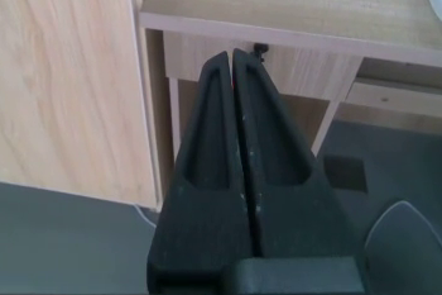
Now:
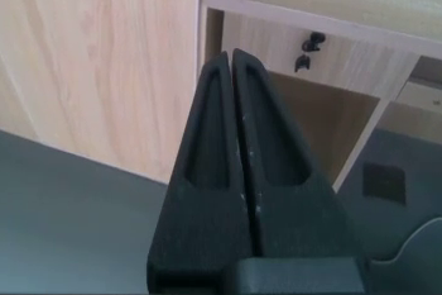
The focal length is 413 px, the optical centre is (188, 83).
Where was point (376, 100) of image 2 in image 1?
[327, 103]
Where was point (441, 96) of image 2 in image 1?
[387, 93]
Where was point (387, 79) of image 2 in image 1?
[334, 82]
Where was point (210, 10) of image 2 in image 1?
[148, 31]
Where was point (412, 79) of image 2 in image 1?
[358, 79]
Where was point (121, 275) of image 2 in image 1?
out of view
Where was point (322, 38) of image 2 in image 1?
[265, 49]
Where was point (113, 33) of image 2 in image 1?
[49, 62]
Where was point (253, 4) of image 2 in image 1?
[191, 21]
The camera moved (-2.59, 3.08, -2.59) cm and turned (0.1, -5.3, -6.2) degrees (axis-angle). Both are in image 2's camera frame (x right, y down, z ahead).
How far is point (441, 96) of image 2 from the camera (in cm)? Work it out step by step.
In image 1: (387, 93)
Lens distortion: small
With the camera's turn undone = (387, 93) rotated by (-0.1, 5.3, 6.2) degrees = (434, 119)
Shift in y = 119 - 96 = 23 px
Pixels from centre = 119 - 83 = 36 px
Depth = (focal length × move down - pixels from centre × move ahead) / shift = (413 × 3.08 - 36 × (-2.59)) / 23 = (1272.04 - (-93.24)) / 23 = 1365.28 / 23 = 59.4 cm
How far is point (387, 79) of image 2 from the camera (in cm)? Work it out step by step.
In image 1: (334, 82)
Lens distortion: small
With the camera's turn undone = (334, 82) rotated by (-0.1, 5.3, 6.2) degrees = (378, 101)
Shift in y = 101 - 79 = 22 px
Pixels from centre = 101 - 83 = 18 px
Depth = (focal length × move down - pixels from centre × move ahead) / shift = (413 × 3.08 - 18 × (-2.59)) / 22 = (1272.04 - (-46.62)) / 22 = 1318.66 / 22 = 59.9 cm
